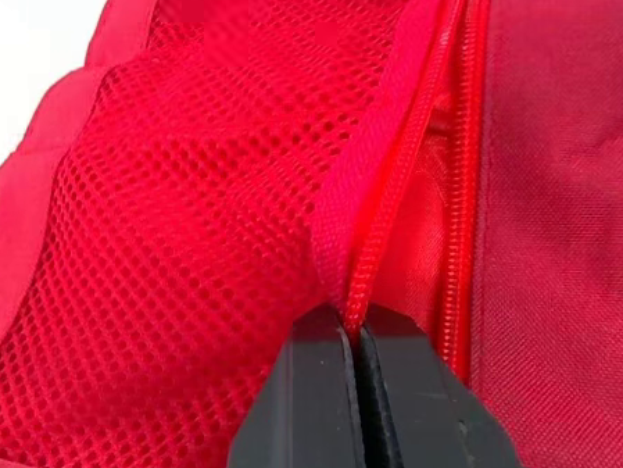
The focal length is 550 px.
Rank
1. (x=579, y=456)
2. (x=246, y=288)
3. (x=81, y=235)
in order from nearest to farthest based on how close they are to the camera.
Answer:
(x=579, y=456), (x=246, y=288), (x=81, y=235)

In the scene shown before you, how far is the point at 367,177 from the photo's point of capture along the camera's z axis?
3.96 inches

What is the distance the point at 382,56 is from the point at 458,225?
1.76 inches

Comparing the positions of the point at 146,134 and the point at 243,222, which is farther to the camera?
the point at 146,134

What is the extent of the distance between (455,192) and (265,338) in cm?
4.8

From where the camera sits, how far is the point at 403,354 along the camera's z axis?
71mm

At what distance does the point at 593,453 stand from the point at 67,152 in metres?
0.145

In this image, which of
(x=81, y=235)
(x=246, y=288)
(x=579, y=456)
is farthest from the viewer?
(x=81, y=235)

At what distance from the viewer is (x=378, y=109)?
115 mm

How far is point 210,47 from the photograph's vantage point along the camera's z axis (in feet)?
0.528

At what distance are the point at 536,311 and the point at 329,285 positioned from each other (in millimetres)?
42

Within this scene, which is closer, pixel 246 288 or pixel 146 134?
pixel 246 288

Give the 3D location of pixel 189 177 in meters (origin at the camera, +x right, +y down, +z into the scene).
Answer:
(-0.030, -0.014, 0.134)

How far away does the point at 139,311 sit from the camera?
0.116 m

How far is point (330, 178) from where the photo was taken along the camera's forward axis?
0.355 ft

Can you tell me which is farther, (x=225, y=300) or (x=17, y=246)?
(x=17, y=246)

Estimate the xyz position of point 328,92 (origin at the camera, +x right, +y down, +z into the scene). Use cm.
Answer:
(0.4, -3.2, 12.7)

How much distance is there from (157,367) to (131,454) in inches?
0.69

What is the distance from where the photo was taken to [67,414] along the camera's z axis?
4.29 inches

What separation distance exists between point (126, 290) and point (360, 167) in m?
0.059

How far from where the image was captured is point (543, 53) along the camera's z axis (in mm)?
132

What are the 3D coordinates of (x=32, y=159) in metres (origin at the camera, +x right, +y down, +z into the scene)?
(-0.083, -0.022, 0.159)

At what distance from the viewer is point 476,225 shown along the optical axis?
11.1 centimetres
